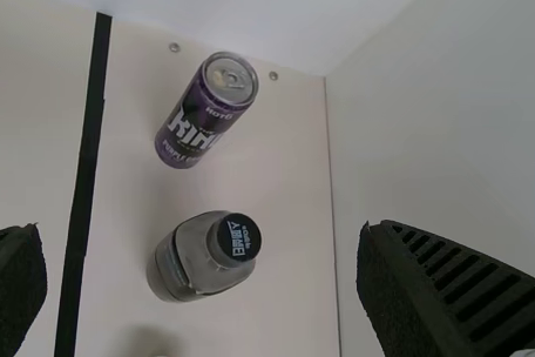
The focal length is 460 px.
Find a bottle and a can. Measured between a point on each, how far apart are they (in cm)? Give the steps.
Bottle: pixel (211, 250), depth ~ 35.1 cm
Can: pixel (224, 86), depth ~ 40.4 cm
Difference in the image plane ~ 13.9 cm
Depth difference = 40.4 - 35.1 = 5.3 cm
Total distance = sqrt(difference in the image plane**2 + depth difference**2) = sqrt(13.9**2 + 5.3**2) = 14.9 cm
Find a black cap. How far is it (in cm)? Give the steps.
Position in the image: (239, 238)
Edge pixels: (217, 230), (260, 244)
Span in the image = sqrt((260 - 217)**2 + (244 - 230)**2) = 45 px
Actual span ~ 3.6 cm
Distance = focal length * actual span / span in the image = 460 * 3.6 / 45 = 36.8 cm
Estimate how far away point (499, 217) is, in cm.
39.1
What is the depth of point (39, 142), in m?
0.472
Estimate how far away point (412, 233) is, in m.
0.105
